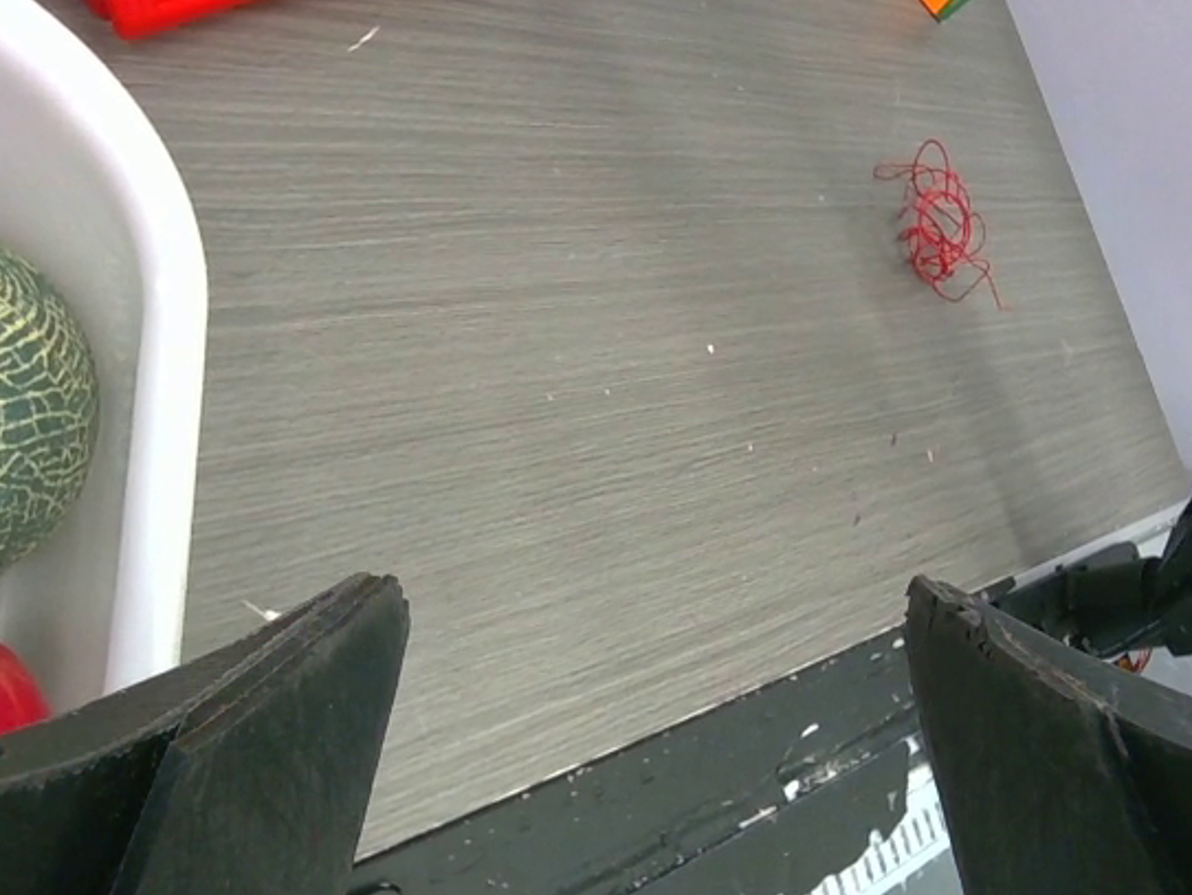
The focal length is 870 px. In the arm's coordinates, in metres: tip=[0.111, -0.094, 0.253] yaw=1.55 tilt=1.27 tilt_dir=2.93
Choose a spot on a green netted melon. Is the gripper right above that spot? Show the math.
Green netted melon: at (34, 383)
Spot straight below the gripper: (333, 708)
Gap right in the picture ≈ -0.107 m
Gap up in the picture ≈ 0.068 m
Picture right, in the arm's axes = (cos(yaw), sin(yaw)) = (cos(1.55), sin(1.55)) = (0.021, 1.000)
Picture up, in the arm's axes = (-sin(yaw), cos(yaw)) = (-1.000, 0.021)
Move = gap right × picture right + gap up × picture up = -0.107 × (0.021, 1.000) + 0.068 × (-1.000, 0.021) = (-0.070, -0.106) m
New position = tip + move = (0.111, -0.094) + (-0.070, -0.106) = (0.041, -0.200) m
Distance to move = √((-0.070)² + (-0.106)²) = 0.127 m
Lined up (within 0.02 m)? 0.127 ≥ 0.02, so no
